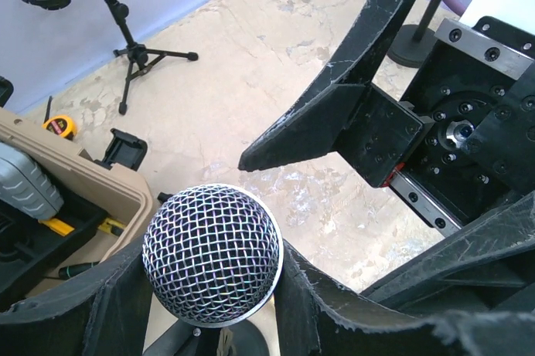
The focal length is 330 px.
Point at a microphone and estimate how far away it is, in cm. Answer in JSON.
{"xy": [212, 239], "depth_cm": 10.1}
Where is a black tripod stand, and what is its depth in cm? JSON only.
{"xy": [135, 50], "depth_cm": 62.4}
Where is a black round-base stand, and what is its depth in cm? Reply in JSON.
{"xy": [413, 42], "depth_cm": 64.6}
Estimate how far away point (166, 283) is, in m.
0.101
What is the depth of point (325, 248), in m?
0.493
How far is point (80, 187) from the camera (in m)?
0.455
